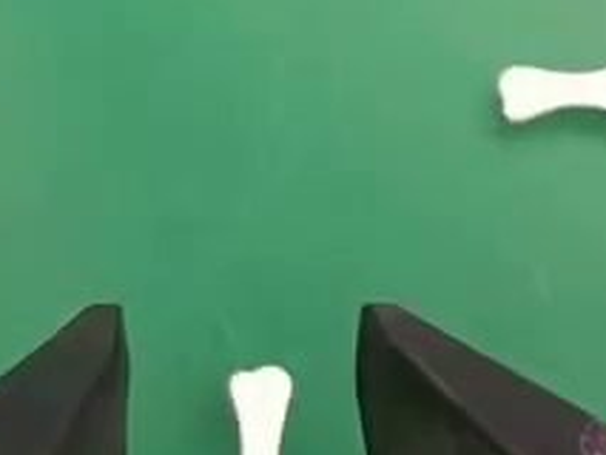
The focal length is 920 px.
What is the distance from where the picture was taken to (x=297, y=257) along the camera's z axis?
157 millimetres

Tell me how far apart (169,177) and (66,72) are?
30mm

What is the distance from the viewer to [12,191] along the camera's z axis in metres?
0.157

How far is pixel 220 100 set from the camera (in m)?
0.169

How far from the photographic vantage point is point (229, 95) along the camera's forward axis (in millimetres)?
170

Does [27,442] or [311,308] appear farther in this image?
[311,308]

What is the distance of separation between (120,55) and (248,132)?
30 mm

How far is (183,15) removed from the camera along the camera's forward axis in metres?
0.177

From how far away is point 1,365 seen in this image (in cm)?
14.3

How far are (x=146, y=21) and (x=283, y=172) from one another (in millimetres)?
42

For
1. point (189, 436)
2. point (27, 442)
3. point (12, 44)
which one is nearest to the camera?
point (27, 442)

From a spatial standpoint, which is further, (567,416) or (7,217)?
(7,217)

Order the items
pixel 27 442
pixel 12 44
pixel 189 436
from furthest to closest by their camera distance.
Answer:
1. pixel 12 44
2. pixel 189 436
3. pixel 27 442

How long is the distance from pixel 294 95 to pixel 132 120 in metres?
0.030

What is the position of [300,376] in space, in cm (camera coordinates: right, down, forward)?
(-0.1, 2.3, 14.8)

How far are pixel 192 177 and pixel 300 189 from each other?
0.019 metres

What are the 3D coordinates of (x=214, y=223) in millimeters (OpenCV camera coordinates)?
(-15, -1, 158)

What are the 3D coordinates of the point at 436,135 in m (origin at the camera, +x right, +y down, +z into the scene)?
(0.023, -0.017, 0.169)

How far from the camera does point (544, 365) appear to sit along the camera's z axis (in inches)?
5.99

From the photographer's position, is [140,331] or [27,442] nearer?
[27,442]

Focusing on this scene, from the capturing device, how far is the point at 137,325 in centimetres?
14.9

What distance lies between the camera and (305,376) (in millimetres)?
148

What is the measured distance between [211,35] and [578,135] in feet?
0.225
